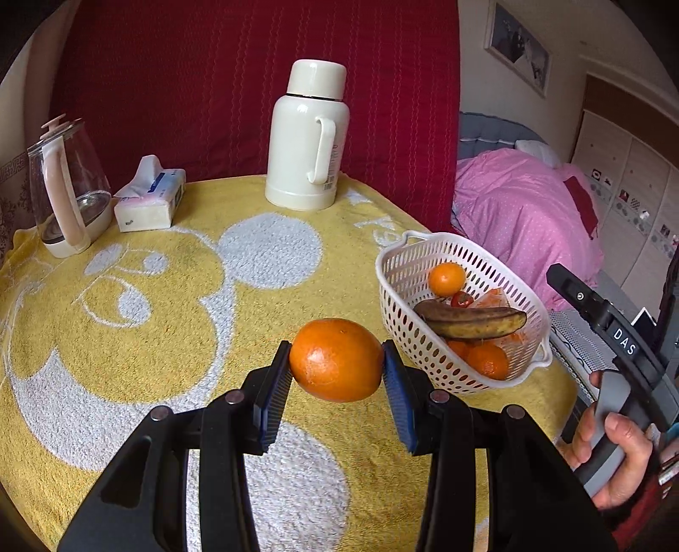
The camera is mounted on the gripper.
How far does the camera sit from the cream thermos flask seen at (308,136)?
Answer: 336 millimeters
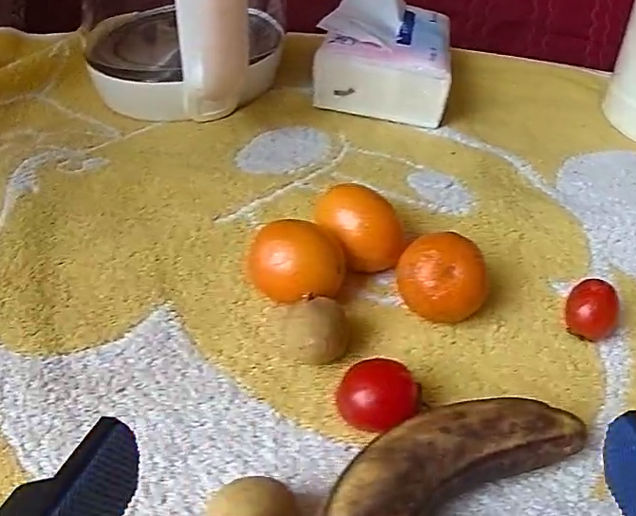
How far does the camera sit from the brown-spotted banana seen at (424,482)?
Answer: 173 millimeters
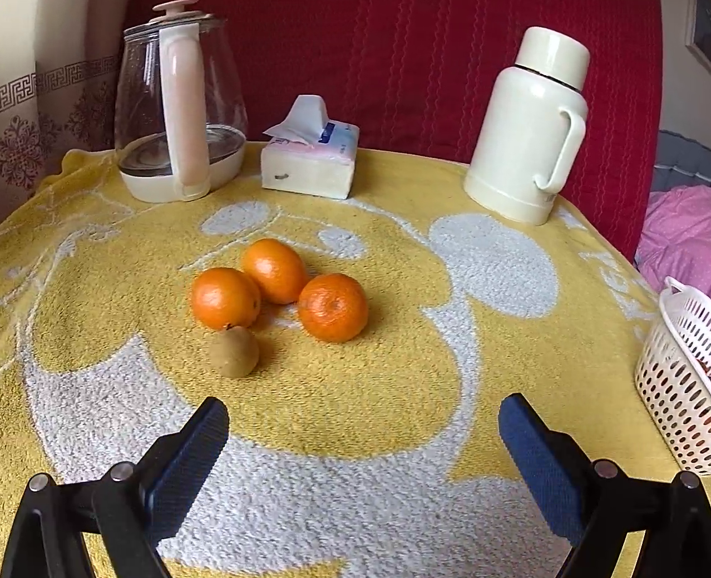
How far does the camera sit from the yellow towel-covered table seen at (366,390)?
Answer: 181 millimeters
